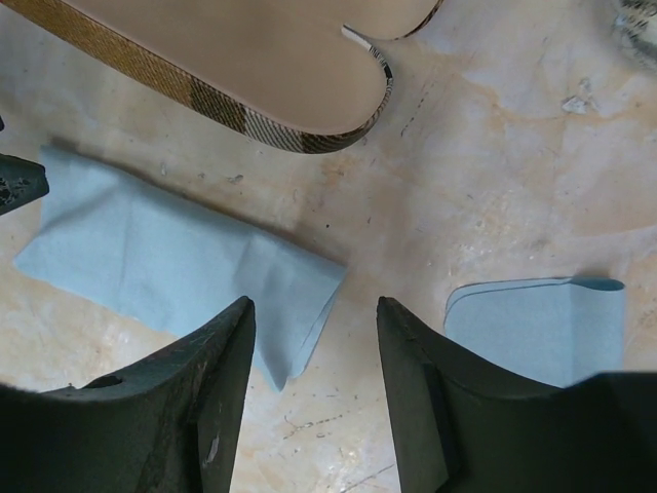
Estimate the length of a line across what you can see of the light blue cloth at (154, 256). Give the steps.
True span ≈ 13.5 cm
Endpoints: (42, 206), (320, 332)
Span in the image = √((320 − 42)² + (332 − 206)²) = 305 px
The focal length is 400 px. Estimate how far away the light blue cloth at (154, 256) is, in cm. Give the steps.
Depth = focal length × true span ÷ span in the image = 400 × 13.5 ÷ 305 = 17.7 cm
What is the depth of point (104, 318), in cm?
18.9
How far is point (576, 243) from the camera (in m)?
0.150
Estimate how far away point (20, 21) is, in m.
0.158
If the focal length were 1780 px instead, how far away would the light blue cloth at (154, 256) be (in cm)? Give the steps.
Depth = focal length × true span ÷ span in the image = 1780 × 13.5 ÷ 305 = 78.8 cm
